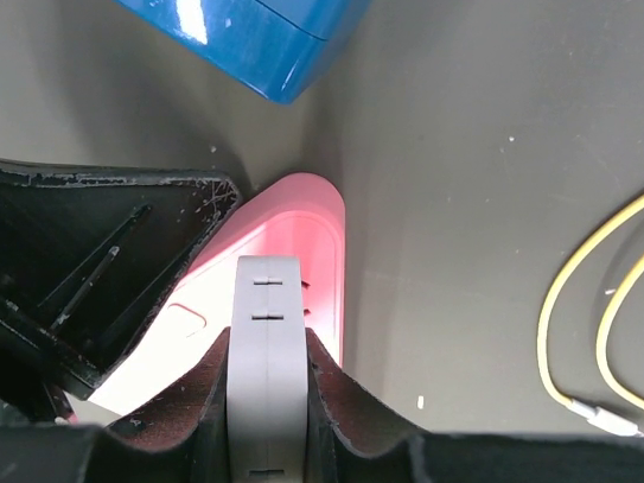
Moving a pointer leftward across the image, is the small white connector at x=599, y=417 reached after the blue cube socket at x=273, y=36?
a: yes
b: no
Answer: b
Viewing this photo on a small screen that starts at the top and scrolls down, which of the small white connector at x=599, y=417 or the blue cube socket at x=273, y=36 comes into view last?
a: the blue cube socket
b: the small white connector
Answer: b
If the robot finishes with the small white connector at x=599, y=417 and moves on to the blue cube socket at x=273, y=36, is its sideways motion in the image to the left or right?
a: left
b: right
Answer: a
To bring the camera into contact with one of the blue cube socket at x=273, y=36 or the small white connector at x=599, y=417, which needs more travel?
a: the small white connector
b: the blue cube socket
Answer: a
